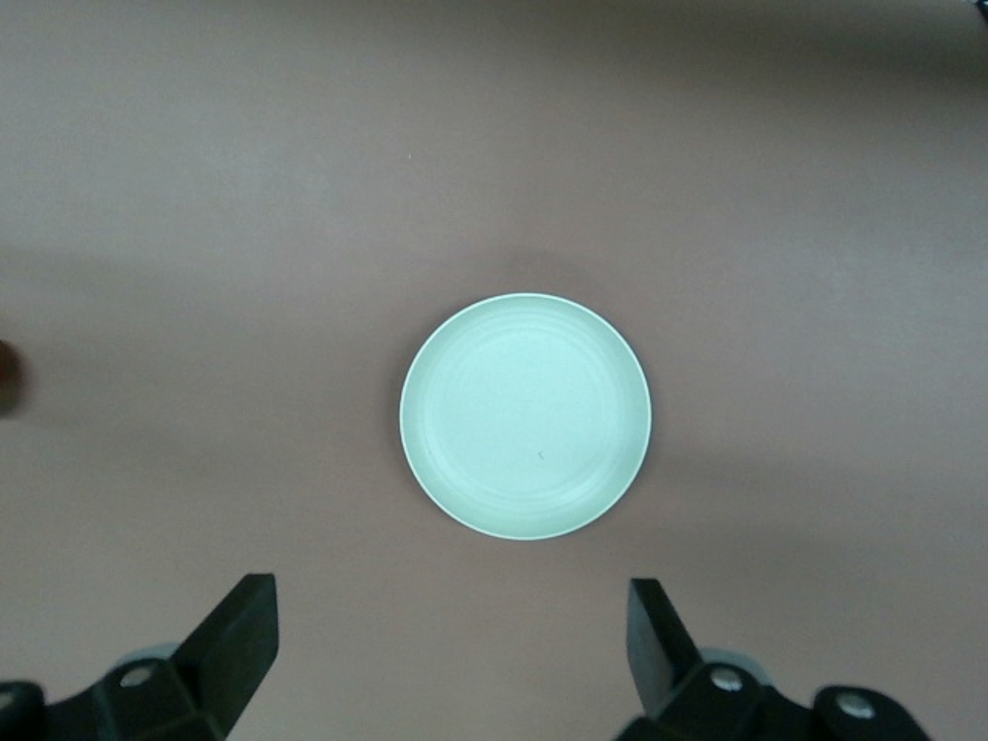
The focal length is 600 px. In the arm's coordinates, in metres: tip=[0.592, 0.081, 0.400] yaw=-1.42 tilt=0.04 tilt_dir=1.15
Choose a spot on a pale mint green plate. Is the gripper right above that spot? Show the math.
Pale mint green plate: pixel (527, 408)
Spot straight below the gripper: (496, 397)
Offset right in the image ~ 0.028 m
Offset up in the image ~ -0.009 m
Image right, in the arm's axes = (cos(yaw), sin(yaw)) = (cos(-1.42), sin(-1.42)) = (0.150, -0.989)
Image up, in the arm's axes = (-sin(yaw), cos(yaw)) = (0.989, 0.150)
Move = offset right * image right + offset up * image up = 0.028 * (0.150, -0.989) + (-0.009) * (0.989, 0.150) = (-0.005, -0.029) m
Goal = tip + move = (0.592, 0.081) + (-0.005, -0.029) = (0.587, 0.052) m
Length of the move = sqrt((-0.005)**2 + (-0.029)**2) = 0.029 m
Lined up (within 0.02 m)? 0.029 >= 0.02, so no
